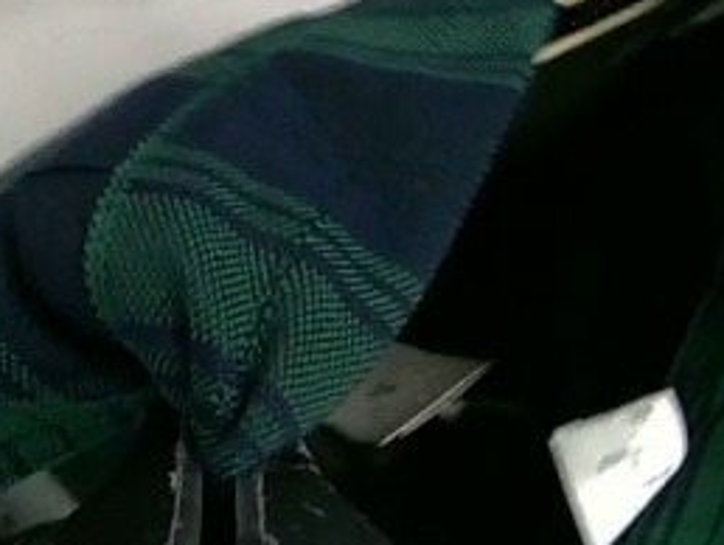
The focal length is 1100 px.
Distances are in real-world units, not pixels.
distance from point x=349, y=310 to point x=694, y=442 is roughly 197 millimeters
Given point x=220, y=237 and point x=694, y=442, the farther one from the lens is point x=694, y=442.
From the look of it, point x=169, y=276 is 119 millimeters from the camera.
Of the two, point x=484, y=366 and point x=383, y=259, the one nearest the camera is point x=383, y=259.
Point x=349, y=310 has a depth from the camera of 123 millimeters.
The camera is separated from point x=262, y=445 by 112 millimeters.
